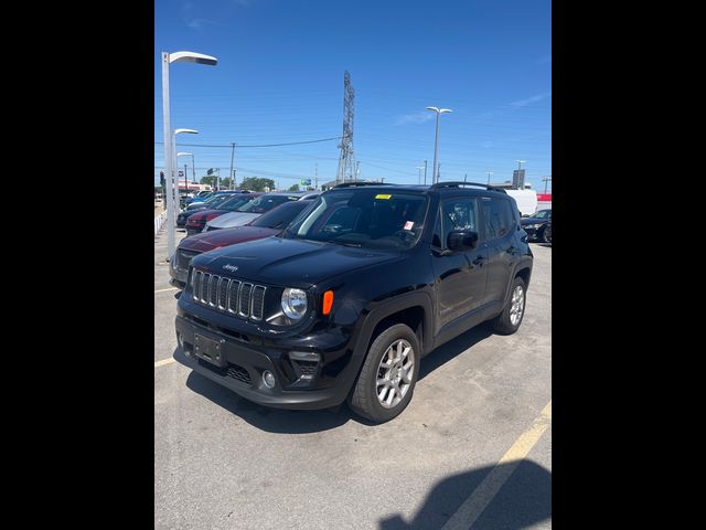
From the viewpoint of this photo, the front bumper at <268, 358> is 346.3 centimeters away.
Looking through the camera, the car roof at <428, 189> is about 477.8 centimeters away.
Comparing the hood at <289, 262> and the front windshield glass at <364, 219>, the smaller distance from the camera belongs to the hood.
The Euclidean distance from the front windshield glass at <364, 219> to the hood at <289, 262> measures 113.4 centimeters.
